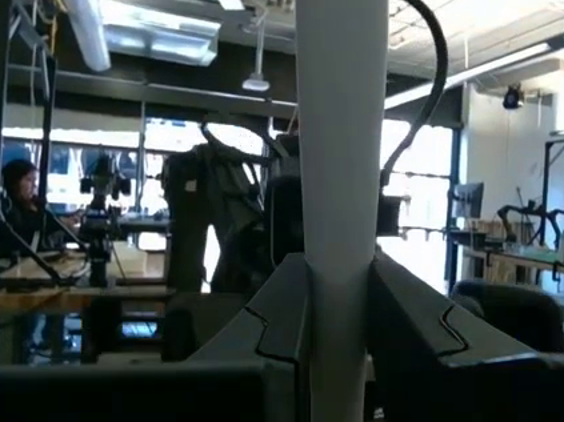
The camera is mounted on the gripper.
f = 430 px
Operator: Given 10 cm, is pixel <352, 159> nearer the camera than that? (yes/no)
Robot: yes
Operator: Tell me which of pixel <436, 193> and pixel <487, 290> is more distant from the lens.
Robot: pixel <436, 193>
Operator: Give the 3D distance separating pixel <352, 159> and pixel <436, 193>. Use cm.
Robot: 518.3 cm
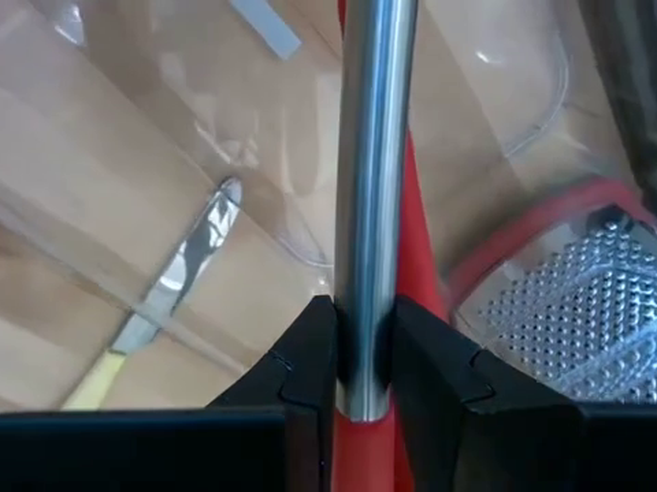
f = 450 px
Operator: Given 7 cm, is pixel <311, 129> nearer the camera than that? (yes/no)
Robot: no
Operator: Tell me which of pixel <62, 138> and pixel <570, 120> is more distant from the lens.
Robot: pixel <570, 120>
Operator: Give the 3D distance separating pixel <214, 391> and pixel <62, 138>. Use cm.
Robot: 15.7 cm
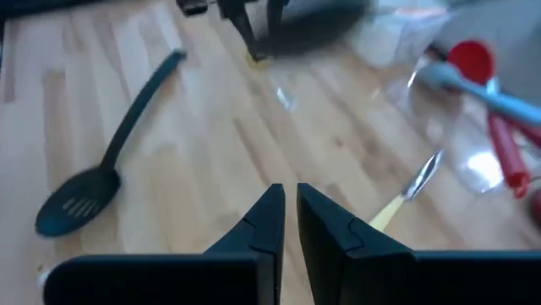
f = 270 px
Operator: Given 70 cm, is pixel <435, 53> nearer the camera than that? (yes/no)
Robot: yes
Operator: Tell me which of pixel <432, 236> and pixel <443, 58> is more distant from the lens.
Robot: pixel <443, 58>
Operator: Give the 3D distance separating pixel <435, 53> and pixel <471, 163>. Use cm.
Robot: 23.5 cm
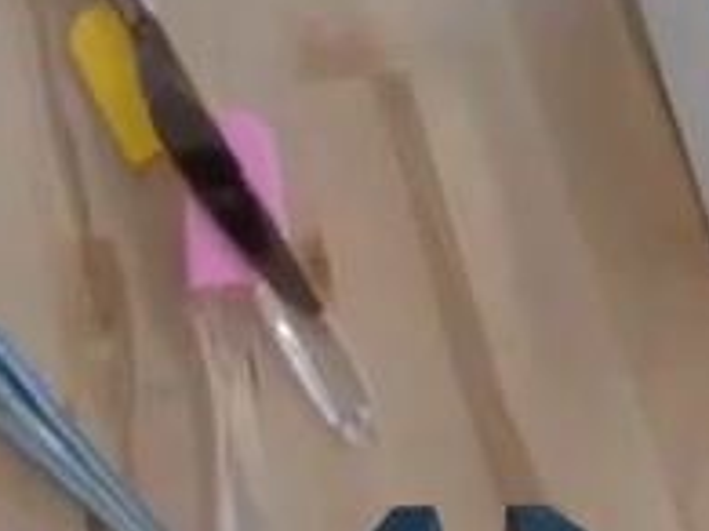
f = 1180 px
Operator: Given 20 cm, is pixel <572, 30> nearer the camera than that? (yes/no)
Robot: no
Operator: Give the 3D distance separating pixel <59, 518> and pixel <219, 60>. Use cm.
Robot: 16.5 cm
